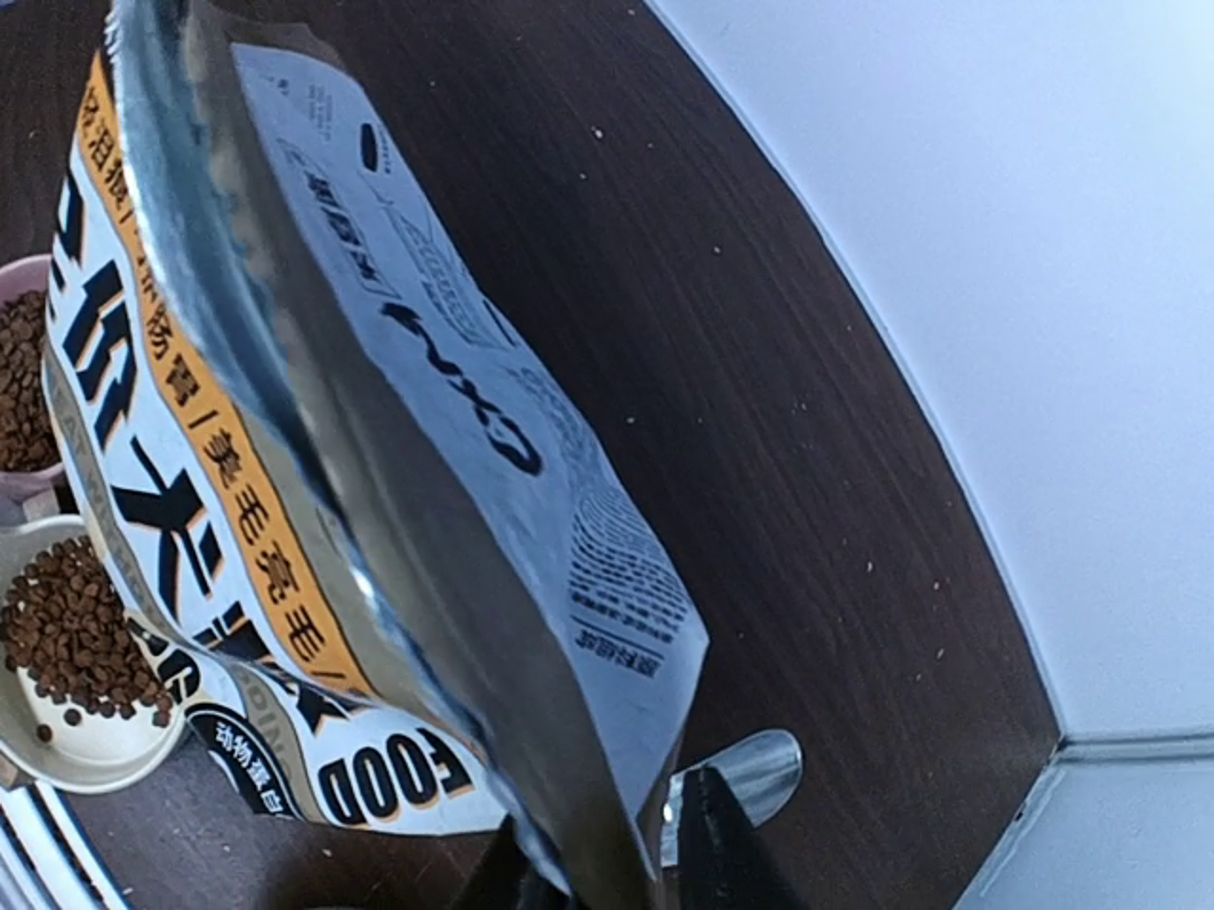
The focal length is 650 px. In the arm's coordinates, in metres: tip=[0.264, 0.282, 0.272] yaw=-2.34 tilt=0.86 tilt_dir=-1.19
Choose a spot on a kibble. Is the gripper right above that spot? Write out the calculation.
Kibble: at (65, 636)
Spot straight below the gripper: (418, 709)
Offset right in the image ≈ -0.182 m
Offset up in the image ≈ 0.016 m
Image right, in the arm's axes = (cos(yaw), sin(yaw)) = (cos(-2.34), sin(-2.34)) = (-0.696, -0.718)
Image up, in the arm's axes = (-sin(yaw), cos(yaw)) = (0.718, -0.696)
Move = offset right · image right + offset up · image up = -0.182 · (-0.696, -0.718) + 0.016 · (0.718, -0.696) = (0.138, 0.120) m
Goal = tip + move = (0.264, 0.282) + (0.138, 0.120) = (0.402, 0.402) m
Distance to move = √(0.138² + 0.120²) = 0.183 m
Lined up (within 0.02 m)? 0.183 ≥ 0.02, so no
